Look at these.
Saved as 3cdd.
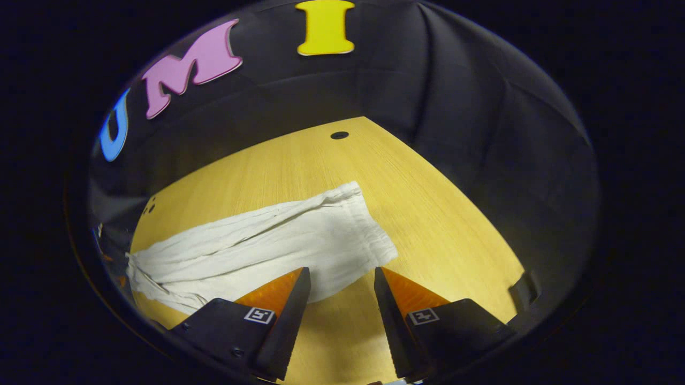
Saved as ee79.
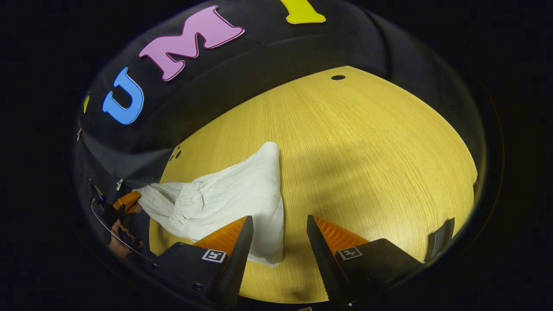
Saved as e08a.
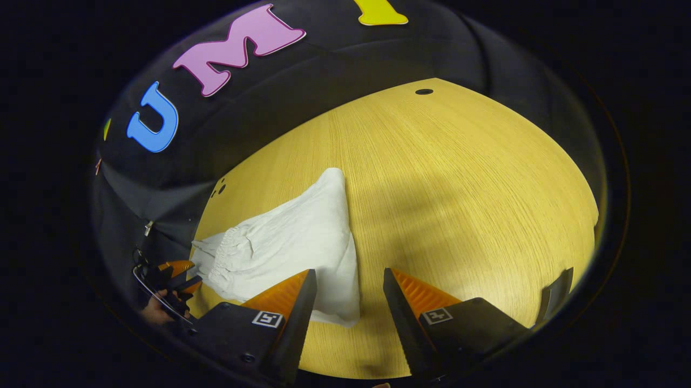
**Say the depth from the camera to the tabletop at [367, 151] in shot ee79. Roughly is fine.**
19 centimeters

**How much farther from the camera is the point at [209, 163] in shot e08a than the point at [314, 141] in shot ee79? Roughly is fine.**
30 centimeters

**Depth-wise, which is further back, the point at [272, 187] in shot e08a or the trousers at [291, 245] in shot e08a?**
The point at [272, 187] in shot e08a

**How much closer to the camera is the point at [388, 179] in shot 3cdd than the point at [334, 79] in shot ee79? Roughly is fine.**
8 centimeters

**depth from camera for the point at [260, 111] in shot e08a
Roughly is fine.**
44 centimeters

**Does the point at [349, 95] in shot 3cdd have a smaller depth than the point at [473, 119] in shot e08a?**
No

